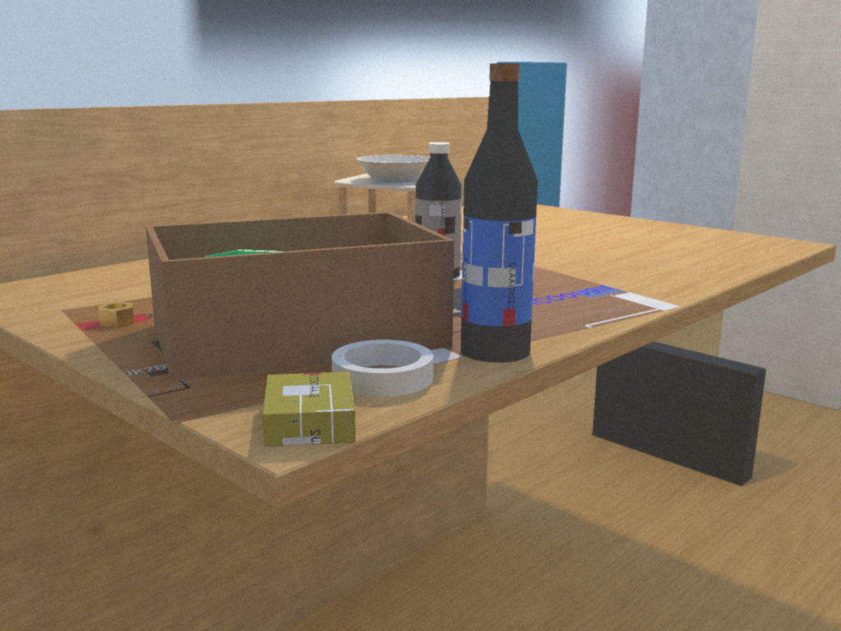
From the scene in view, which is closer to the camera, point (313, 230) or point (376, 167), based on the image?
point (313, 230)

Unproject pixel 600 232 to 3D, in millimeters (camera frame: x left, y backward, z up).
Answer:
(-344, -1592, 159)

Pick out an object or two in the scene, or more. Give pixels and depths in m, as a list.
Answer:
- box (309, 409): 0.678 m

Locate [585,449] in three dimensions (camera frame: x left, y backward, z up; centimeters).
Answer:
(-52.3, -263.3, -42.4)

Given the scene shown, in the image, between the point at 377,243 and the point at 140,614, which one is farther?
the point at 140,614

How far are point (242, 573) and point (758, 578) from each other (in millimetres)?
1197

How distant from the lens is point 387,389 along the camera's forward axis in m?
0.779

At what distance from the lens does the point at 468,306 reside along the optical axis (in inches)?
34.44

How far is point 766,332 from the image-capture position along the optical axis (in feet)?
10.060

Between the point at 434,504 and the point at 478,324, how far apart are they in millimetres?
1293

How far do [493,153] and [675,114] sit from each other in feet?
16.679

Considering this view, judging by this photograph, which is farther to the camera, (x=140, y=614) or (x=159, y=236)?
(x=140, y=614)

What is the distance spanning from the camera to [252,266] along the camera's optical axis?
0.815 metres

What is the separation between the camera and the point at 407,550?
2.038 metres

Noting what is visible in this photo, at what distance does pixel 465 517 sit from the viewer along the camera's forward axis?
7.174ft

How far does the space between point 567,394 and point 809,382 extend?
0.861 m

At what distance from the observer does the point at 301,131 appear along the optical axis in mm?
1554

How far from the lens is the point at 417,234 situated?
3.177 ft
